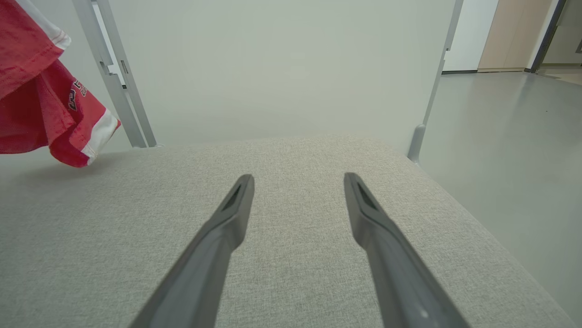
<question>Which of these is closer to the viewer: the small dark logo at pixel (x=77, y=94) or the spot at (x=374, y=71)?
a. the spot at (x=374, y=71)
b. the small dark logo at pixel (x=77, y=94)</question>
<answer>b.</answer>
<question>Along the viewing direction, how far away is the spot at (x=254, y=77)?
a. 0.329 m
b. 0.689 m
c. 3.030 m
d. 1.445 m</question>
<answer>b.</answer>
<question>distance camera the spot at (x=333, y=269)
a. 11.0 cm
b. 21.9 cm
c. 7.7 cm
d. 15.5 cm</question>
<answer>b.</answer>
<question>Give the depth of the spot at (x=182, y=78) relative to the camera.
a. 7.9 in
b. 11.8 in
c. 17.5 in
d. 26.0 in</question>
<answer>d.</answer>
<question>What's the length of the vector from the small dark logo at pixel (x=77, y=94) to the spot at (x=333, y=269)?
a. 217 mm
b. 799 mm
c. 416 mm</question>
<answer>c.</answer>
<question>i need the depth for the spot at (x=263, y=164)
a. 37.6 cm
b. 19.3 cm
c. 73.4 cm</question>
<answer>a.</answer>
